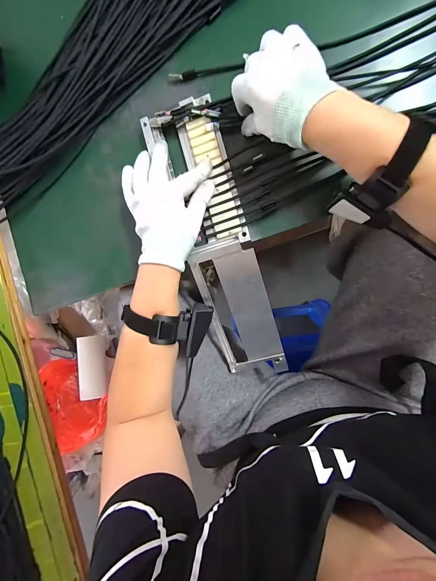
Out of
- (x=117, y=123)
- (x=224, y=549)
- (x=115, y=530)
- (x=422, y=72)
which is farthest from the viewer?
(x=117, y=123)

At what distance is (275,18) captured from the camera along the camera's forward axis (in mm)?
335

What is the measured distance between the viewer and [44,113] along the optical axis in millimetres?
385

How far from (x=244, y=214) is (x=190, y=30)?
259 millimetres

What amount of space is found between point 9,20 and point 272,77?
1.550 ft

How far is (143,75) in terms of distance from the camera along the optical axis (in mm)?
368

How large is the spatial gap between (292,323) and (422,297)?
0.794 m

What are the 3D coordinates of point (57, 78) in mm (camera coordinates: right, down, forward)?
(-234, -311, 384)

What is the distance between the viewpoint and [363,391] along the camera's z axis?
1.296 feet

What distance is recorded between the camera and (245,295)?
14.34 inches

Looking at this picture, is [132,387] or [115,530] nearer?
[115,530]

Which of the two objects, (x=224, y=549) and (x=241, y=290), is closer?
(x=224, y=549)

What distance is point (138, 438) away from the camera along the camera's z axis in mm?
298

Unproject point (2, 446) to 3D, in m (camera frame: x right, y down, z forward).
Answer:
(-0.337, 0.244, 0.411)

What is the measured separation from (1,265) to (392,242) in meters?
0.563

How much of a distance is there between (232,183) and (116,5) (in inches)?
11.43

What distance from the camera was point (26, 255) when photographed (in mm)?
413

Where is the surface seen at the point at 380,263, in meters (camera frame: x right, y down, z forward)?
(0.213, -0.035, 0.343)

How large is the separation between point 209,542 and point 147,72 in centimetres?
53.0

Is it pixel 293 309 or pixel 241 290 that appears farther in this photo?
pixel 293 309

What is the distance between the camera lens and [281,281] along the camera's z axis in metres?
1.118

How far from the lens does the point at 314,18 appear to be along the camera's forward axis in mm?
325

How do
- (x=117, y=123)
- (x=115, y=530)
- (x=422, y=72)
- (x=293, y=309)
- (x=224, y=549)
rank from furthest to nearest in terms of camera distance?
(x=293, y=309) > (x=117, y=123) > (x=422, y=72) > (x=115, y=530) > (x=224, y=549)
